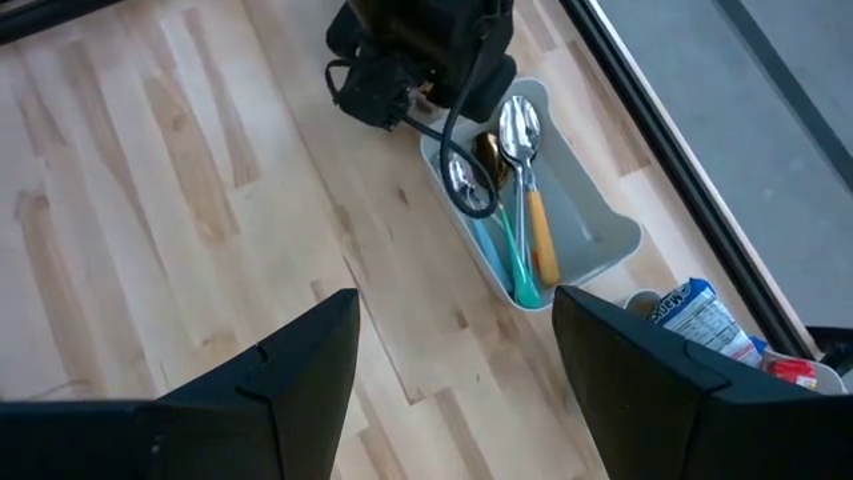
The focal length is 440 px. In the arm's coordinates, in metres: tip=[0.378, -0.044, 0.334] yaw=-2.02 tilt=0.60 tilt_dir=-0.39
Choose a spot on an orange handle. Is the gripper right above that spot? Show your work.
Orange handle: at (549, 268)
Going straight down, the gripper lands at: (448, 336)
Offset right in the picture ≈ 0.102 m
Offset up in the picture ≈ 0.067 m
Picture right, in the arm's axes = (cos(yaw), sin(yaw)) = (cos(-2.02), sin(-2.02)) = (-0.434, -0.901)
Picture up, in the arm's axes = (-sin(yaw), cos(yaw)) = (0.901, -0.434)
Move = offset right · picture right + offset up · picture up = 0.102 · (-0.434, -0.901) + 0.067 · (0.901, -0.434) = (0.016, -0.121) m
New position = tip + move = (0.378, -0.044) + (0.016, -0.121) = (0.394, -0.165) m
Length of the move = √(0.016² + (-0.121)²) = 0.122 m
Lined up (within 0.02 m)? 0.122 ≥ 0.02, so no
